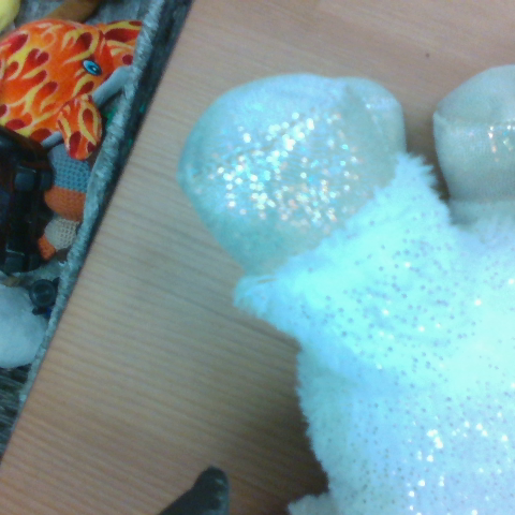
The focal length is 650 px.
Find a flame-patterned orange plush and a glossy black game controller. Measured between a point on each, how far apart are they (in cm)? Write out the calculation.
Flame-patterned orange plush: pixel (44, 81), depth ≈ 57.8 cm
Glossy black game controller: pixel (15, 188), depth ≈ 57.7 cm
Difference in the image plane ≈ 9.8 cm
Depth difference = 57.8 − 57.7 = 0.1 cm
Total distance = √(difference in the image plane² + depth difference²) = √(9.8² + 0.1²) = 9.8 cm
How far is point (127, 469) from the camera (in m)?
0.202
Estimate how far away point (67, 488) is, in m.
0.204
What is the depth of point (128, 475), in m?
0.202
